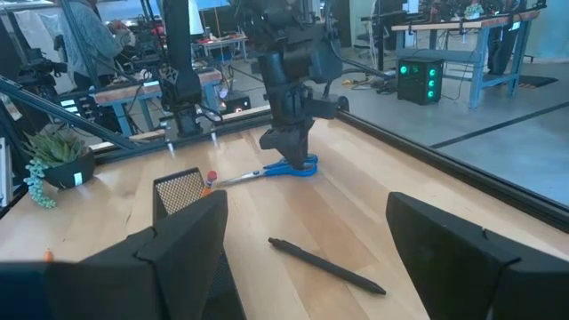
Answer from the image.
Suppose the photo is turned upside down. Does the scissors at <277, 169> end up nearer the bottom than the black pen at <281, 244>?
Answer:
Yes.
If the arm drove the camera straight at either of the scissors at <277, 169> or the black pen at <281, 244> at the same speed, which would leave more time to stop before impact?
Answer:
The scissors.
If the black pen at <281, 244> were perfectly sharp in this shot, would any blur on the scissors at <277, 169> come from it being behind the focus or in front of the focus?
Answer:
Behind the focus.
